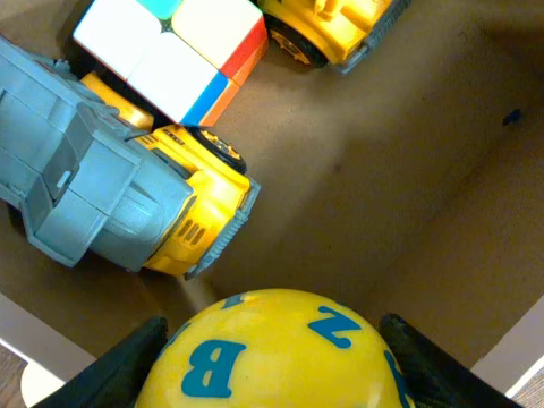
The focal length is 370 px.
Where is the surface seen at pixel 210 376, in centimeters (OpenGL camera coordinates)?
(-1.1, -3.2, -6.7)

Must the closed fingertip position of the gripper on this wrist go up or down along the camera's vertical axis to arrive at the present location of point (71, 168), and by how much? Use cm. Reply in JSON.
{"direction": "up", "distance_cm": 4.5}

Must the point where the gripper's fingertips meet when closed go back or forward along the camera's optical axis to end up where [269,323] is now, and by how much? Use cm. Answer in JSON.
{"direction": "back", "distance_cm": 2.1}

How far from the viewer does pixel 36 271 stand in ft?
0.402

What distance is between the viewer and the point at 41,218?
0.118 m

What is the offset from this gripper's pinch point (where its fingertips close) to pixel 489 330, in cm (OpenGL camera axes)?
(6.6, -0.5, -1.5)

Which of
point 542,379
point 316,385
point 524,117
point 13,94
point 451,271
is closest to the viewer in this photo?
point 316,385

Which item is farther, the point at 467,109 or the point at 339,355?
the point at 467,109

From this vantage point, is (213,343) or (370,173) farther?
(370,173)

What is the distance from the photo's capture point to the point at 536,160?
0.144m

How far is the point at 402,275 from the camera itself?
0.177 m

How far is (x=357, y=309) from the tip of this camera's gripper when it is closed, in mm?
112

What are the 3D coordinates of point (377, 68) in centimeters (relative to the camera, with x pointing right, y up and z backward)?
(5.1, 6.5, -17.5)

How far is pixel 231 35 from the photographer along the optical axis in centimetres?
12.9

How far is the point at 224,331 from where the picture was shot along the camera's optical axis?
2.93 inches

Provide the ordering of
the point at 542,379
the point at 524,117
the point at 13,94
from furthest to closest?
the point at 542,379 > the point at 524,117 > the point at 13,94

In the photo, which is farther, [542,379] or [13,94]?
[542,379]

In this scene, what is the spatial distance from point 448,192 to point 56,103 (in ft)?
0.570

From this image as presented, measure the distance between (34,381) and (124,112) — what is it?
0.167m

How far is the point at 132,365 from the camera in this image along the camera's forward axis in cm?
7.1

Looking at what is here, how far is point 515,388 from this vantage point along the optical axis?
0.097 metres

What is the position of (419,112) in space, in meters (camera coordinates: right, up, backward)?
(0.072, 0.044, -0.177)

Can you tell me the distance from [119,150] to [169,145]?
0.105 ft

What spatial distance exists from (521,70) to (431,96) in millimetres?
44

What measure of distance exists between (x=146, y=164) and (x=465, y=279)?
12.0 centimetres

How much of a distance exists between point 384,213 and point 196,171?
3.92 inches

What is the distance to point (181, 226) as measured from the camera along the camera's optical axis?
5.67 inches
